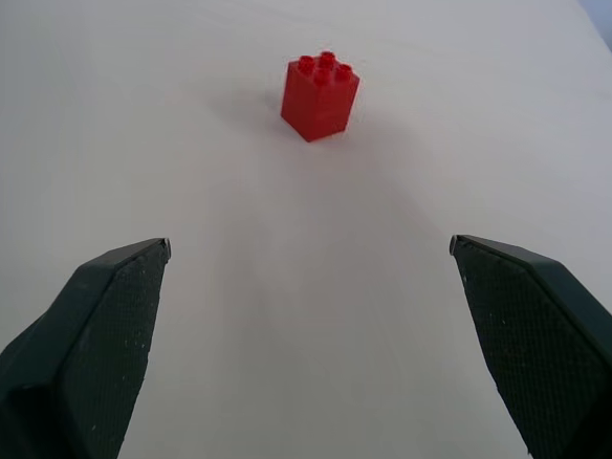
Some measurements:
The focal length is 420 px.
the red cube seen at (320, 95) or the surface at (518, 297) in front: surface at (518, 297)
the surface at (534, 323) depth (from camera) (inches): 3
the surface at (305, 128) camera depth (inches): 10
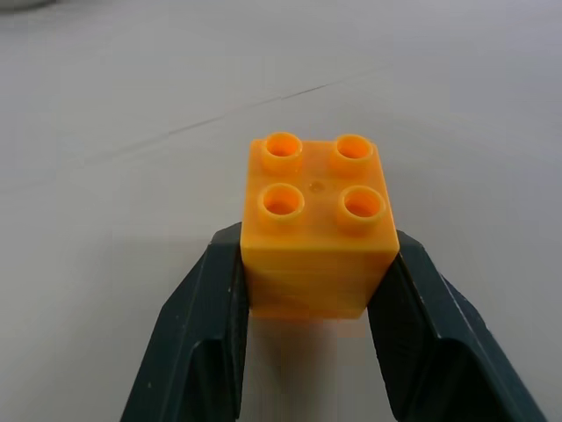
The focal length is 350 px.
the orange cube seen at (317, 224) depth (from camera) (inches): 3
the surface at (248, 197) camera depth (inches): 3
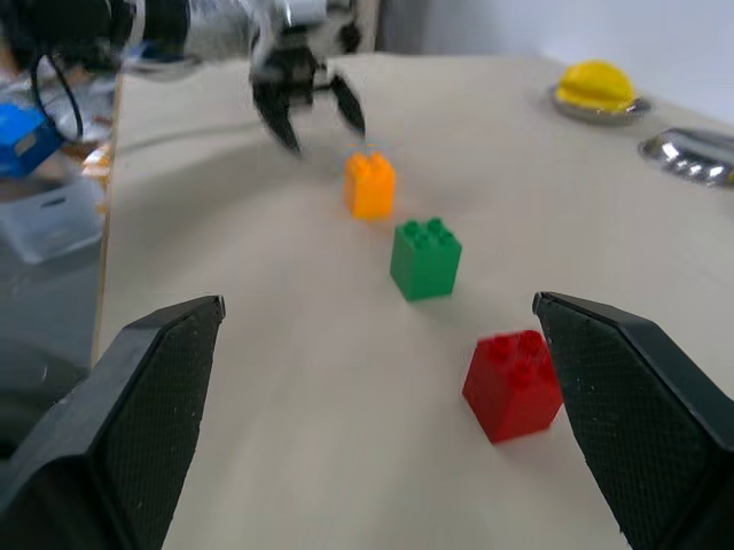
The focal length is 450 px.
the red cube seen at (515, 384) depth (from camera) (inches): 7
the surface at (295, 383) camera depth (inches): 9
